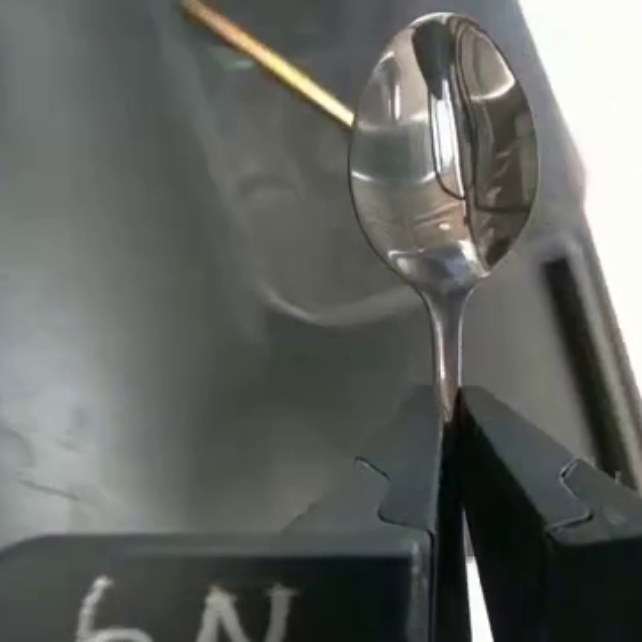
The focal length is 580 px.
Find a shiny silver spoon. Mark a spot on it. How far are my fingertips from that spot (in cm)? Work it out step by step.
Where the fingertips would meet: pixel (461, 416), depth ≈ 10.9 cm
Shiny silver spoon: pixel (443, 150), depth ≈ 10.6 cm
Forward = object depth - fingertip depth = 10.6 - 10.9 = -0.3 cm
Right of the fingertips ≈ -0.4 cm
Down from the fingertips ≈ -4.9 cm
Straight-line distance = √(forward² + right² + down²) = √((-0.3)² + (-0.4)² + (-4.9)²) = 4.9 cm
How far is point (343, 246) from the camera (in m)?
0.283
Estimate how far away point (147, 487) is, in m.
0.245
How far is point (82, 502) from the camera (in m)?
0.237
